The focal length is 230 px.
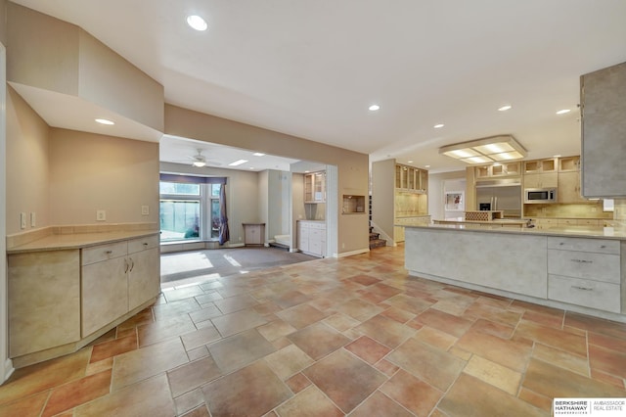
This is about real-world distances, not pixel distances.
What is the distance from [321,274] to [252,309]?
1757mm

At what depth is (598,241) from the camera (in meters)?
2.61

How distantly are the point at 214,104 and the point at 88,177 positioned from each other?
1.82 meters

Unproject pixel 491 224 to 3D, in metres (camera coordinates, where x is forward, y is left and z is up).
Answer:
(4.68, -3.67, -0.33)

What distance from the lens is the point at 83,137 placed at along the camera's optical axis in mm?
2779

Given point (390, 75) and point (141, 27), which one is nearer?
point (141, 27)

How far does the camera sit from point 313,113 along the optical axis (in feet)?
12.1

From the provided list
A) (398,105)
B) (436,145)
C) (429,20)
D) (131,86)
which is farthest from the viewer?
(436,145)

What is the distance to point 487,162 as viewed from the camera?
673 cm

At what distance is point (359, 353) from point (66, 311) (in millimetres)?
2601

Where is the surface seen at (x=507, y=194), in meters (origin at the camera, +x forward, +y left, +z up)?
(7.20, -6.13, 0.45)

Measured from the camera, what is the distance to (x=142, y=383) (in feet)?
5.48

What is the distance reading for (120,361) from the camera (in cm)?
192

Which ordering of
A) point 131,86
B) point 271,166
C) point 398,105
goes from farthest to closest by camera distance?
point 271,166 → point 398,105 → point 131,86

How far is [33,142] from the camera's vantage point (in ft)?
7.30

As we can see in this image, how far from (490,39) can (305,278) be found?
3.88 metres

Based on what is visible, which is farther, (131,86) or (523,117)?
(523,117)

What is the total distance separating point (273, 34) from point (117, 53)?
1.62m

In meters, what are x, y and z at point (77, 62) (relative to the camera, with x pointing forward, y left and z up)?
(1.96, 2.02, 1.26)

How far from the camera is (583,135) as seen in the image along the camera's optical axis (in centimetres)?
262

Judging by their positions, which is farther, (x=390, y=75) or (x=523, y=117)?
(x=523, y=117)

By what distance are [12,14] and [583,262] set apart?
5.95 meters

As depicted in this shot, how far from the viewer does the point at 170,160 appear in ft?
21.3
